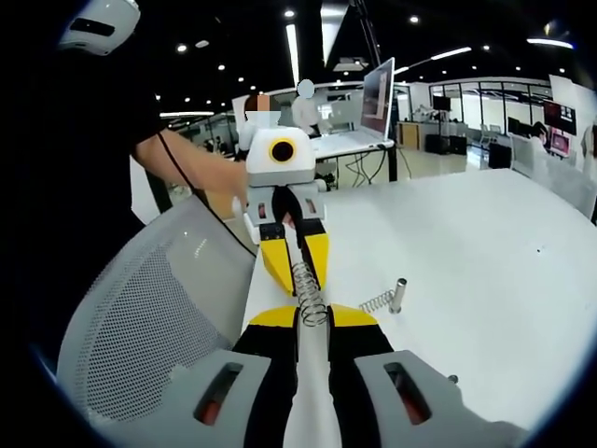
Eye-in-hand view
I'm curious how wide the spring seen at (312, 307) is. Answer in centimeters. around 1.6 cm
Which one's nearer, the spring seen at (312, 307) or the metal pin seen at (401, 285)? the spring
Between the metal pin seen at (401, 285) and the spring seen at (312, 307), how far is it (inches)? around 4.9 in
